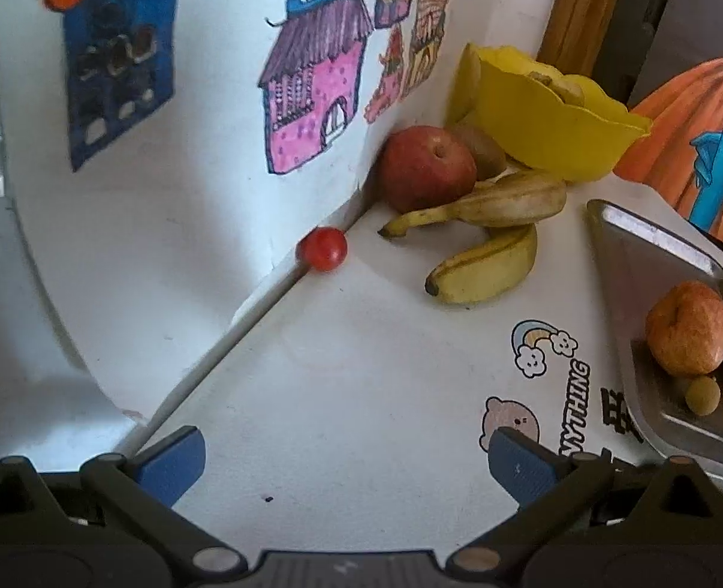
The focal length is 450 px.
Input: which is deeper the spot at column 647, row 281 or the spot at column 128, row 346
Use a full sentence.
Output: Given the spot at column 647, row 281 and the spot at column 128, row 346, the farther one from the lens is the spot at column 647, row 281.
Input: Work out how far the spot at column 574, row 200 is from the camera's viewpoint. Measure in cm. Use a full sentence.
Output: The spot at column 574, row 200 sits 43.2 centimeters from the camera.
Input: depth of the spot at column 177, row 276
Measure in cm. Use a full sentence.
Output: The distance between the lens and the spot at column 177, row 276 is 13.5 centimeters.
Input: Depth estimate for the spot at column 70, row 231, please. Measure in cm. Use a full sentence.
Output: The depth of the spot at column 70, row 231 is 9.4 centimeters.
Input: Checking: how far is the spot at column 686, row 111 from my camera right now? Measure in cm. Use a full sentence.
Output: The camera's distance to the spot at column 686, row 111 comes out to 63.1 centimeters.
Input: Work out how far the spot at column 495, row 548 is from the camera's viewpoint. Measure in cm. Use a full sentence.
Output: From the lens, the spot at column 495, row 548 is about 6.2 centimeters away.
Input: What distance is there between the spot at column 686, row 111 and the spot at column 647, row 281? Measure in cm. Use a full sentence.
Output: In the real scene, the spot at column 686, row 111 and the spot at column 647, row 281 are separated by 56.6 centimeters, point to point.
